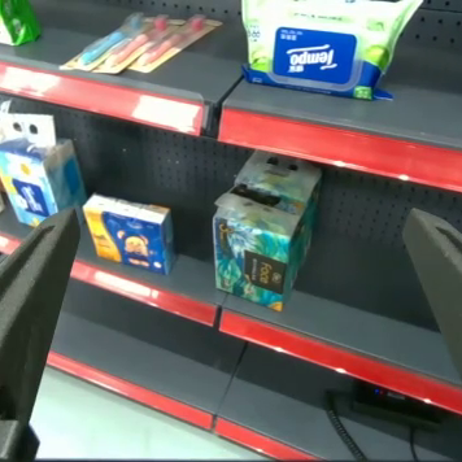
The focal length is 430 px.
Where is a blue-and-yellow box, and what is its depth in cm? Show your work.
Pixel: (130, 234)
Opposite edges: (87, 226), (171, 242)
Size in the image = sqrt((171 - 87)^2 + (242 - 226)^2) = 86 px
Physical size ≈ 15.7 cm
Depth = focal length * physical size / size in the image = 430 * 15.7 / 86 = 78.5 cm
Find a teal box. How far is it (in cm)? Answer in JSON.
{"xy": [266, 242], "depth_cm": 65.3}
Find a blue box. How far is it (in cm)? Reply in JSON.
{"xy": [35, 174], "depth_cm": 77.3}
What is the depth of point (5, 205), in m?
0.918
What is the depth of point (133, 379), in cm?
100.1
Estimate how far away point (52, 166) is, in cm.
77.4
